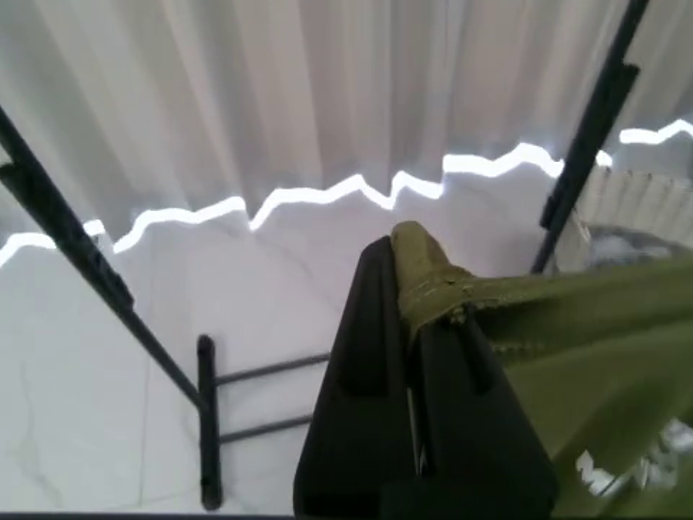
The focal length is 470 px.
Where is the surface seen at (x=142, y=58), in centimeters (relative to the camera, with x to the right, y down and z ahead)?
(-48.3, -47.8, 111.9)

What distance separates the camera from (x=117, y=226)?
1.42 metres

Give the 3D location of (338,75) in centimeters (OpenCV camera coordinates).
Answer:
(-1.9, -49.5, 126.3)

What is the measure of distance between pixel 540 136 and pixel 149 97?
3.900 feet

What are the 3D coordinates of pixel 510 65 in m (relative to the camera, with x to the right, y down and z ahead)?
(0.465, -0.549, 1.314)

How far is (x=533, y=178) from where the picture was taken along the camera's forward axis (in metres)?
1.56

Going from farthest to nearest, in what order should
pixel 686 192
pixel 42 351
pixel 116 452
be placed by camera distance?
pixel 42 351, pixel 116 452, pixel 686 192

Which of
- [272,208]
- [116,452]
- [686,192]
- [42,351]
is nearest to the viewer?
[686,192]

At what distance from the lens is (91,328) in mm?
1252

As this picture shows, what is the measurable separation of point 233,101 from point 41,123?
463 millimetres

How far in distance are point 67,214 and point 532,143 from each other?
1409 mm

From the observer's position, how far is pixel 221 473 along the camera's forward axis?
1.01 metres

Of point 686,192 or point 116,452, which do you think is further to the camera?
point 116,452

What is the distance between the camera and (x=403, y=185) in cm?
155.0

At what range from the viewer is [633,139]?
163.4 cm

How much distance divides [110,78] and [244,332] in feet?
2.31

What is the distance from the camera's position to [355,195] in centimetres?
153.3

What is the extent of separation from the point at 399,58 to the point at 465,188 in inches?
19.74

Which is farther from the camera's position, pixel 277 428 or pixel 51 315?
pixel 51 315

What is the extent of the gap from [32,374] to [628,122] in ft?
6.34

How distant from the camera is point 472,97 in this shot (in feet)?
4.55

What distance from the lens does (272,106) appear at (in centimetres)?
129.4

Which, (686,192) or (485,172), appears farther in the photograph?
(485,172)
